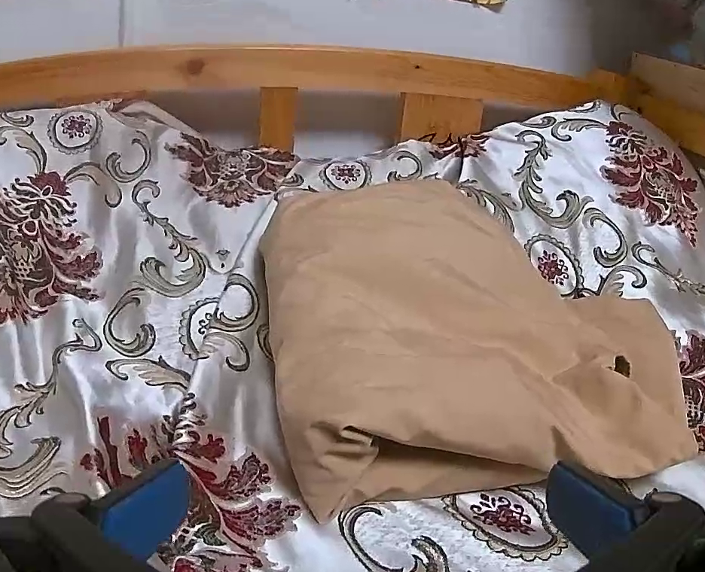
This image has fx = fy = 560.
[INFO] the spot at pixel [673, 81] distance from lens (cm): 71.9
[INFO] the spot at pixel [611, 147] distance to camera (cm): 64.1
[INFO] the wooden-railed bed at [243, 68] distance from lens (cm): 66.4
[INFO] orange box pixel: Not in view
